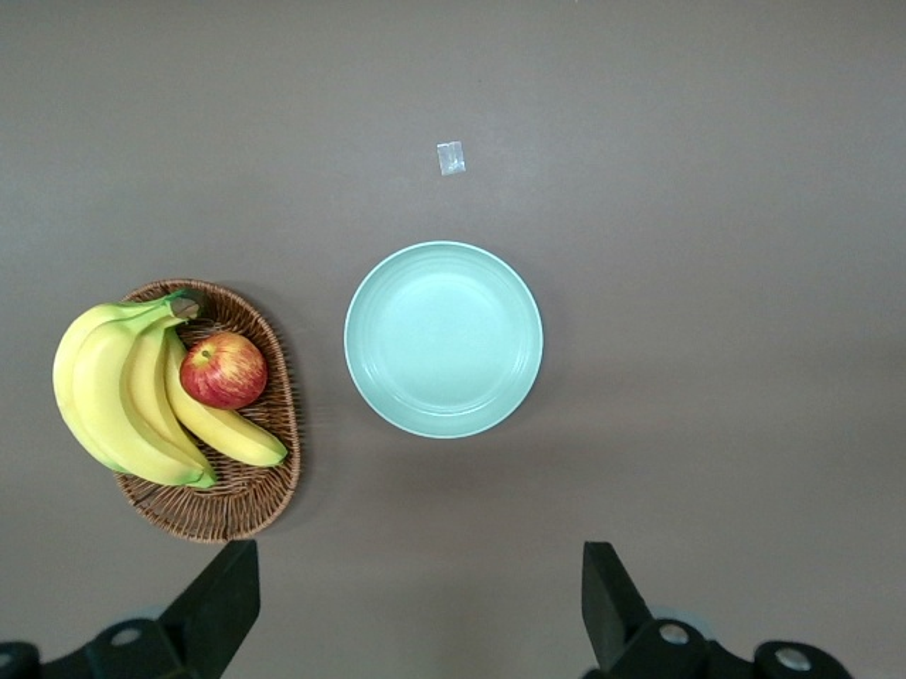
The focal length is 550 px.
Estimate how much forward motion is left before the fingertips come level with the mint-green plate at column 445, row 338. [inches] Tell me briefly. About 15.9 in along the axis.
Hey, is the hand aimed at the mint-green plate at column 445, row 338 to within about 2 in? Yep.
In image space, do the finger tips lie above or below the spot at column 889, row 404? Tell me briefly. In the picture, the finger tips are below the spot at column 889, row 404.
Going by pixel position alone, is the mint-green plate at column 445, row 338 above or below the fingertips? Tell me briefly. In the photo, the mint-green plate at column 445, row 338 is above the fingertips.
